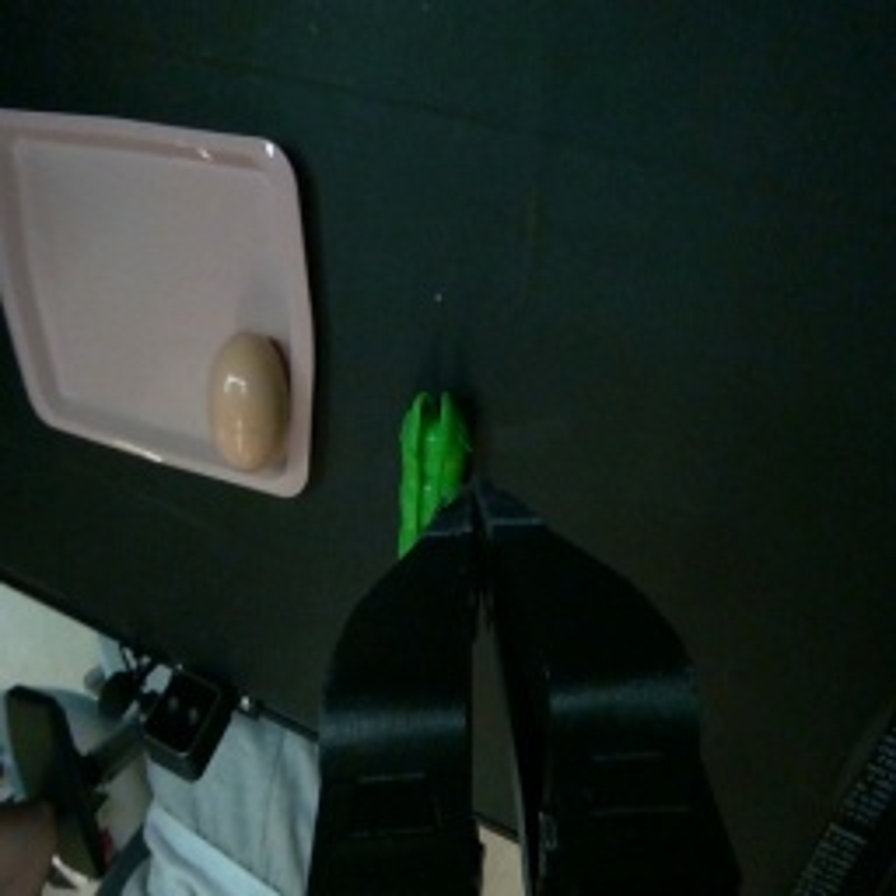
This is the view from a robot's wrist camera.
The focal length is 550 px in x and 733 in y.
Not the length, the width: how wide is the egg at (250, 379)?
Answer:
Best guess: 41 mm.
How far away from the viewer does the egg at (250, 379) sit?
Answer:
It's 299 mm away.
